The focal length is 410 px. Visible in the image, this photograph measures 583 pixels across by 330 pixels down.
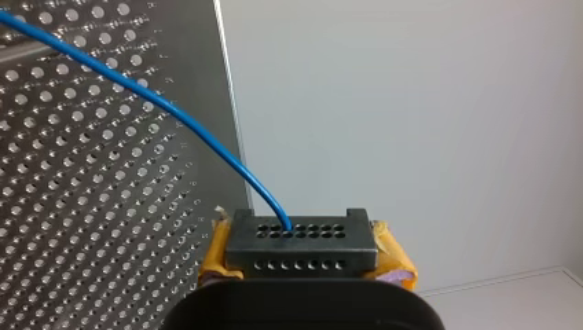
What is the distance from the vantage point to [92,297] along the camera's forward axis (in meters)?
0.437

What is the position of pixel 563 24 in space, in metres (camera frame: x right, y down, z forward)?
(0.700, -0.396, 1.074)

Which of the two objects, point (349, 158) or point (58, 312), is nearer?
point (58, 312)

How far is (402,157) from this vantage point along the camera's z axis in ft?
3.780

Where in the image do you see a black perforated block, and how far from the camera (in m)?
[303,238], 0.116 m

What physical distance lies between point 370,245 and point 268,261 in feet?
0.091

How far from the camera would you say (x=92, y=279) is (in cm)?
42.8

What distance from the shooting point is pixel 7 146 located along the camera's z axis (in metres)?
0.363

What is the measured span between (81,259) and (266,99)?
0.589 m

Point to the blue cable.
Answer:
(171,109)

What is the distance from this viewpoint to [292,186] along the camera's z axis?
105.1 centimetres

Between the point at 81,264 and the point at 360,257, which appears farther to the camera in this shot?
the point at 81,264

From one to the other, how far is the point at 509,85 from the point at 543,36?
145mm

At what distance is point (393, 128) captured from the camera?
3.624ft

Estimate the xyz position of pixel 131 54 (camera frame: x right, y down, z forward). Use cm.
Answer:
(-13.5, -10.2, 34.7)

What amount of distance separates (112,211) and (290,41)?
58.6cm

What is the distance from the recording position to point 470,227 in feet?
4.268

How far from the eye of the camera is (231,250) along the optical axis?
11.1 centimetres

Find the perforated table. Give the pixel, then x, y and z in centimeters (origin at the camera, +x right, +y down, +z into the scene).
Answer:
(83, 206), at (-19.9, 2.9, 39.5)

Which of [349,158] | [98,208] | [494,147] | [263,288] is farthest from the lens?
[494,147]
